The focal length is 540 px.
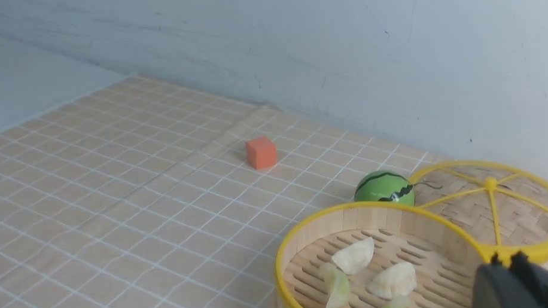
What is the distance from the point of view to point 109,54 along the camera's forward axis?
1253mm

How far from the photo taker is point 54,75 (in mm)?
1247

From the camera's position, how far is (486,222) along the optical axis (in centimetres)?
66.3

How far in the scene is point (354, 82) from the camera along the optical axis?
908 millimetres

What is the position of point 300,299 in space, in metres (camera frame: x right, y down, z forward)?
(0.028, 0.151, 0.556)

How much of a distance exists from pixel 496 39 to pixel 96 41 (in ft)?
2.88

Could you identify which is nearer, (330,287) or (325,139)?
(330,287)

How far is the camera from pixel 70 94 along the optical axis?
45.24 inches

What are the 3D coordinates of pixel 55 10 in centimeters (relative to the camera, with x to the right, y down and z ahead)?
(-50.3, -33.1, 129.1)

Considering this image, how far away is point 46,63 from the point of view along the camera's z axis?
1.33 m

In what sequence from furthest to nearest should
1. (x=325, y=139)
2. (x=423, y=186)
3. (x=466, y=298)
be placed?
(x=325, y=139), (x=423, y=186), (x=466, y=298)

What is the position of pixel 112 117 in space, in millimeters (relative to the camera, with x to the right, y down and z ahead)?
(-313, -71, 1075)

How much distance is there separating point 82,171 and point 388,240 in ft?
1.71

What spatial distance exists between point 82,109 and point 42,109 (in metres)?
0.07

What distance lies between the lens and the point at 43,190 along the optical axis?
847 mm

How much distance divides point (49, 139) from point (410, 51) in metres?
0.65

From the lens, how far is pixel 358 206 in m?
0.64

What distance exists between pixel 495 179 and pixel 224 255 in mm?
384

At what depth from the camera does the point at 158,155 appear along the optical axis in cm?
92.8

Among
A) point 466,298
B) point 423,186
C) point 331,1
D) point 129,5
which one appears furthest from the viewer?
point 129,5

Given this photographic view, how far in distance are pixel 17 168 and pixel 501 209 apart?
0.75 metres

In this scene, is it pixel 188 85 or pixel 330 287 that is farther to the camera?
pixel 188 85

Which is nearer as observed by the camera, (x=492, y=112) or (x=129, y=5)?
(x=492, y=112)
